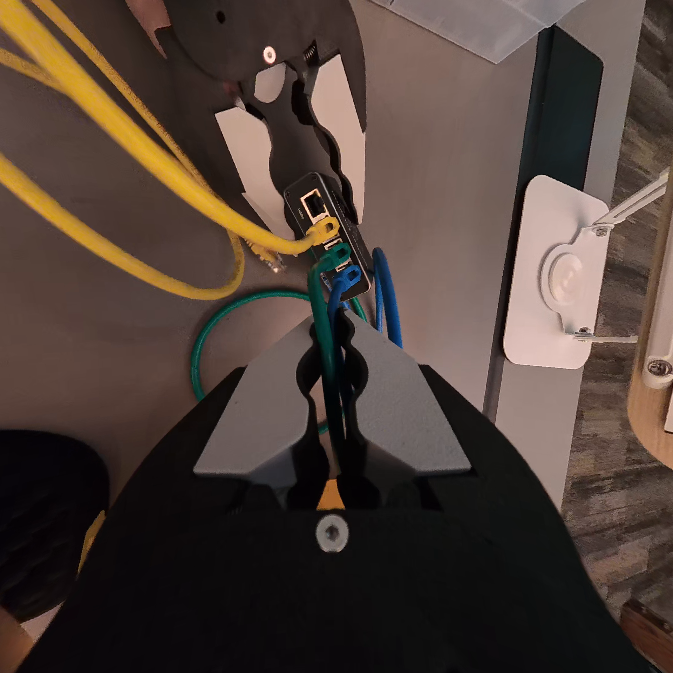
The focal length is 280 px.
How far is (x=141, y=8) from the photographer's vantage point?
0.14 meters

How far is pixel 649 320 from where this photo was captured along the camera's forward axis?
220 millimetres

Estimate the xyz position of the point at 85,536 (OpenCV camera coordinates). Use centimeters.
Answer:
(-17.1, 13.6, 19.3)

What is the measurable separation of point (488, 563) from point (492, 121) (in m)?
0.40

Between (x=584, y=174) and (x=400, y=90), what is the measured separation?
27.9 centimetres

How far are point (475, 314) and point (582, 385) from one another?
176.6 centimetres

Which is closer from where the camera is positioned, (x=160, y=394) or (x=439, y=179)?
(x=160, y=394)

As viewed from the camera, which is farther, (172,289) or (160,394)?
(160,394)

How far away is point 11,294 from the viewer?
18.2 centimetres

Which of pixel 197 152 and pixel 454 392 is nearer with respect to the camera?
pixel 454 392

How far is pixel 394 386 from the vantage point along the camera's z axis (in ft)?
0.29

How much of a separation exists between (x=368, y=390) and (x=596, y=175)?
496mm

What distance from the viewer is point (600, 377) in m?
1.63

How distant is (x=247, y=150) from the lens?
16.3 cm

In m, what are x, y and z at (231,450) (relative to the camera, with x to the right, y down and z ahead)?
(-0.026, 0.028, 0.069)

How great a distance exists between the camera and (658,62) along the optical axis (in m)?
1.60

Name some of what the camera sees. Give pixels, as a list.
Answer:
- clear plastic bin (473, 25)

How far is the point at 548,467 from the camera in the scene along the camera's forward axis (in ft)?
1.28
